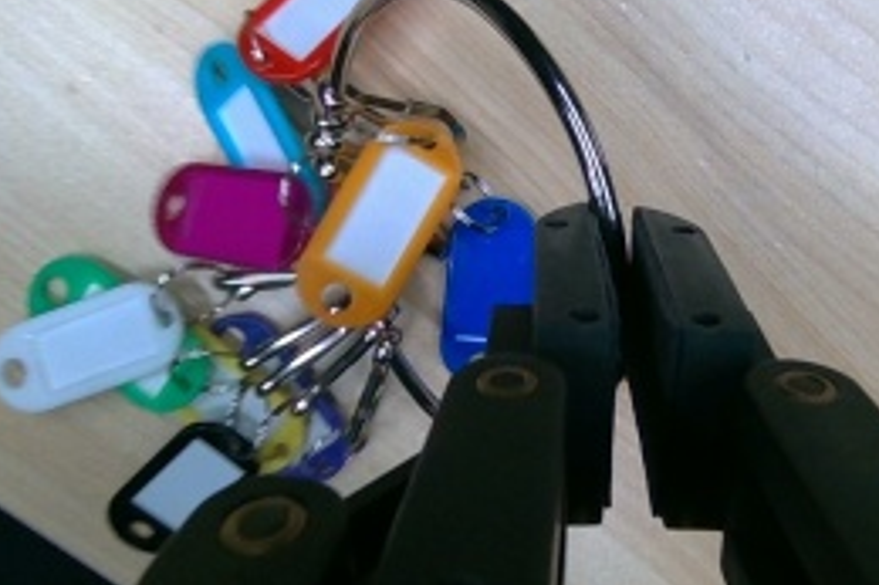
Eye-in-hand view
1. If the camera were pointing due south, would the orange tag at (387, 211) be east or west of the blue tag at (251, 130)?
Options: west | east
west
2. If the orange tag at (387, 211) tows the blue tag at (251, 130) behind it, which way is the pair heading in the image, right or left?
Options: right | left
right
